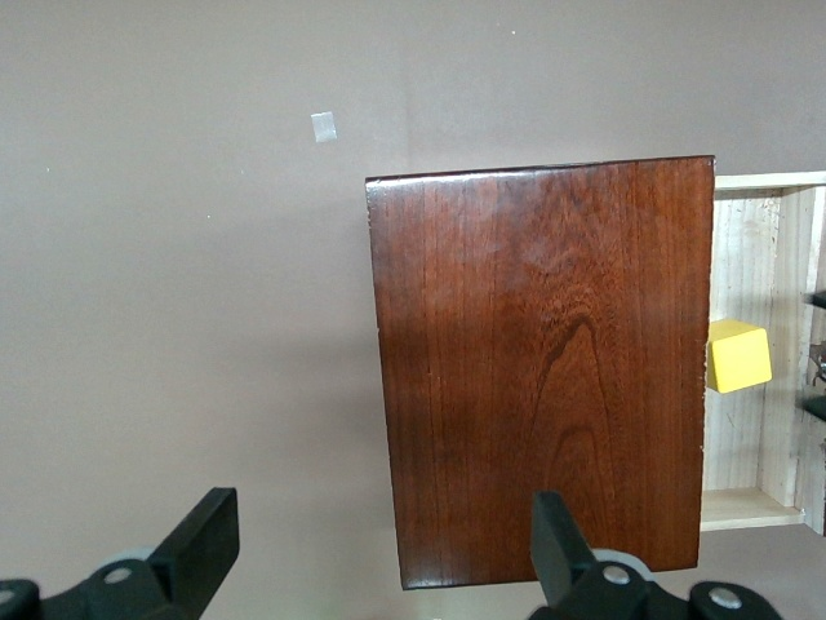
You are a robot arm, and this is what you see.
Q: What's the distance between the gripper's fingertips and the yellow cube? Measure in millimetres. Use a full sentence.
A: Distance from the claw tips to the yellow cube is estimated at 395 millimeters.
